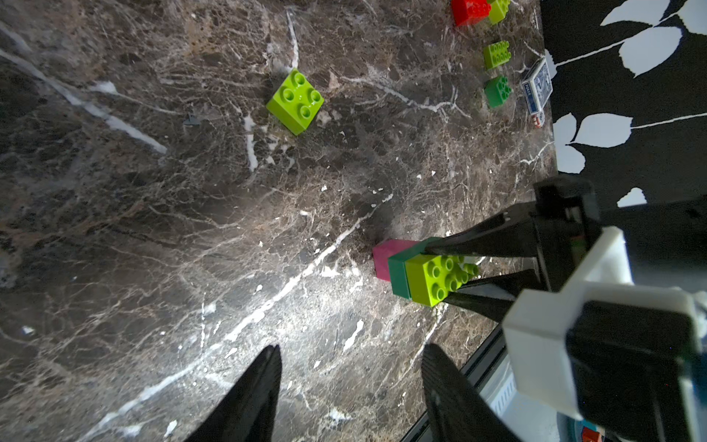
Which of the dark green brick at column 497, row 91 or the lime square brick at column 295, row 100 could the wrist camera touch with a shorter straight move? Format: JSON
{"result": "the lime square brick"}
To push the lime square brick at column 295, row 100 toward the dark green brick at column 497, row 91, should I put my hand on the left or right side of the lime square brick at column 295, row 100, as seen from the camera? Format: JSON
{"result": "left"}
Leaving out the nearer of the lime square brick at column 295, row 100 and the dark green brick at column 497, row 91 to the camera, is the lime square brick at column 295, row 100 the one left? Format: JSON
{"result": "no"}
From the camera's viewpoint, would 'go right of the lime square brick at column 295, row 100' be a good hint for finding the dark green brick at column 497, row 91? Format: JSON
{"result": "yes"}
